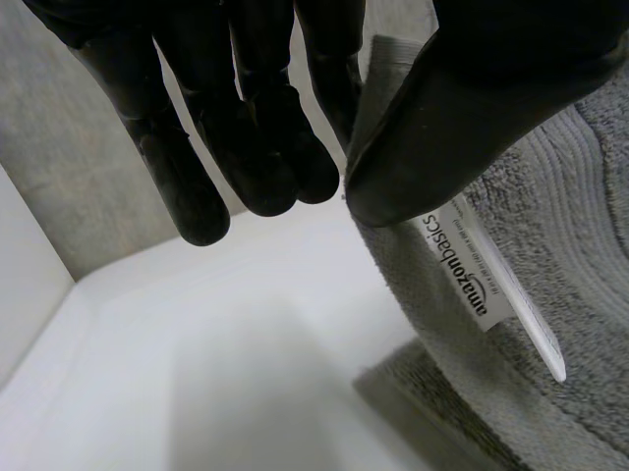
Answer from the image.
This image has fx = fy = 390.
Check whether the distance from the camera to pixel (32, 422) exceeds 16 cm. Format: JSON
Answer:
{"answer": true}
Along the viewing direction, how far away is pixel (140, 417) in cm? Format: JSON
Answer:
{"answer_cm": 25.8}
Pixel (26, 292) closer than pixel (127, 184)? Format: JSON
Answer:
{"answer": true}
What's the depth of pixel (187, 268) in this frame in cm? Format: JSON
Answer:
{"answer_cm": 46.4}
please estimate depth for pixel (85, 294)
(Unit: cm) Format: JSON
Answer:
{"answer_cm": 49.0}
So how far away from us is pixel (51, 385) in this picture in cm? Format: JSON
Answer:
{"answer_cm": 32.2}
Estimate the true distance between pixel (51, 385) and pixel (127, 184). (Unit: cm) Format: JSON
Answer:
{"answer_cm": 31.5}
